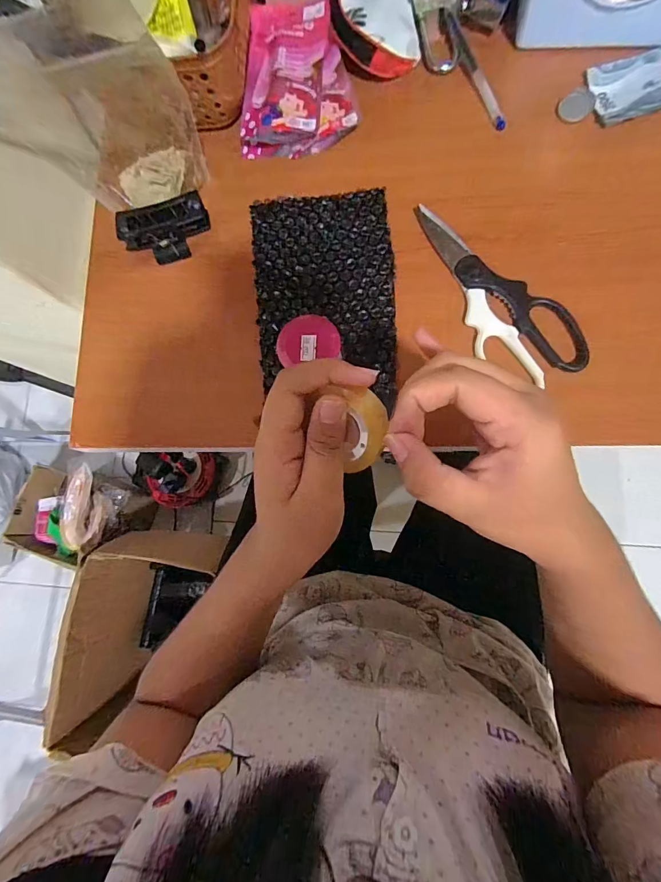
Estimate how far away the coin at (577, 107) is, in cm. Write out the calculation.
Endpoints: (558, 118), (593, 96)
Actual size ≈ 3.8 cm
Size in the image = √((593 - 558)² + (118 - 96)²) = 41 px
Focal length ≈ 400 px
Depth = focal length × actual size / size in the image = 400 × 3.8 / 41 = 37.1 cm
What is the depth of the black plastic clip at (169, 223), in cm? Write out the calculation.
Endpoints: (119, 240), (209, 214)
Actual size ≈ 8.9 cm
Size in the image = √((209 - 119)² + (240 - 214)²) = 94 px
Depth = focal length × actual size / size in the image = 400 × 8.9 / 94 = 37.9 cm
